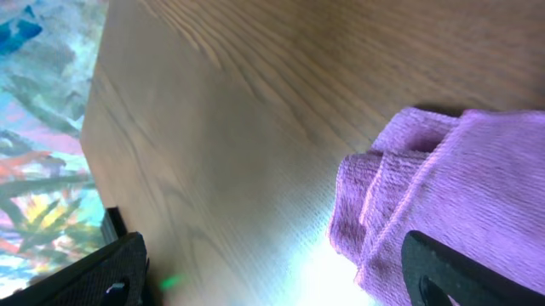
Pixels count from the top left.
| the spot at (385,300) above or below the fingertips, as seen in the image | below |
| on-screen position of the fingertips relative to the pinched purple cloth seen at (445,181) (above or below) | below |
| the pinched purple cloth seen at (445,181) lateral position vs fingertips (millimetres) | right: 91 |
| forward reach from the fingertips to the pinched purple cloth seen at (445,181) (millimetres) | 52 |
